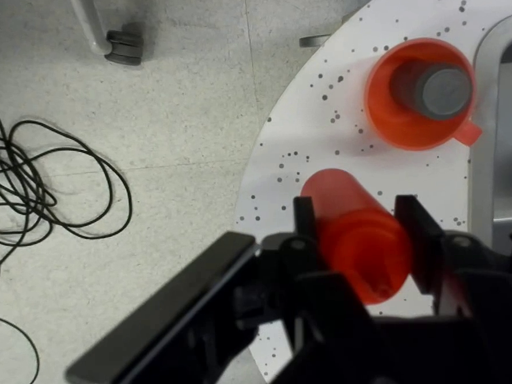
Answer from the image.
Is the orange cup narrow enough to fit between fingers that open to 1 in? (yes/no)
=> no
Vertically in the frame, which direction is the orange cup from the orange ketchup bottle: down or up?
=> up
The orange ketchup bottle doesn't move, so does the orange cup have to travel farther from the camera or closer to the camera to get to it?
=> closer
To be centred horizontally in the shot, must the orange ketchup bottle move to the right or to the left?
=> left
